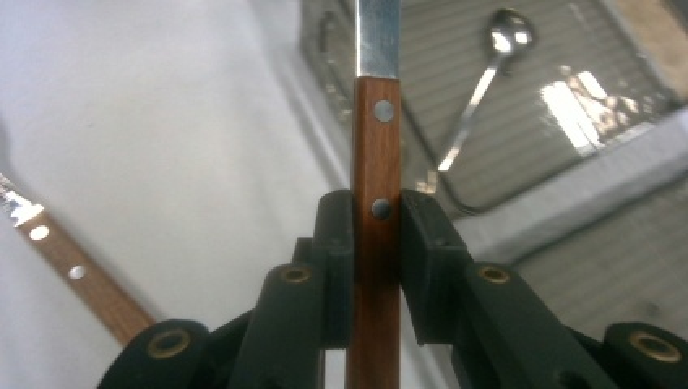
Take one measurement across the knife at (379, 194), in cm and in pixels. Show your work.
Real size ≈ 1.1 cm
Edge pixels: (354, 194), (398, 194)
Size in pixels = 398 - 354 = 44 px
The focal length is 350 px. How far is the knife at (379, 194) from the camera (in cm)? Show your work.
Depth = focal length × real size / size in pixels = 350 × 1.1 / 44 = 8.8 cm
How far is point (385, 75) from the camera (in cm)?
8.6
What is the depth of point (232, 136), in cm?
20.8
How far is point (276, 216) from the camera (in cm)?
19.9
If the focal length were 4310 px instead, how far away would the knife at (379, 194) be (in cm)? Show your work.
Depth = focal length × real size / size in pixels = 4310 × 1.1 / 44 = 107.8 cm
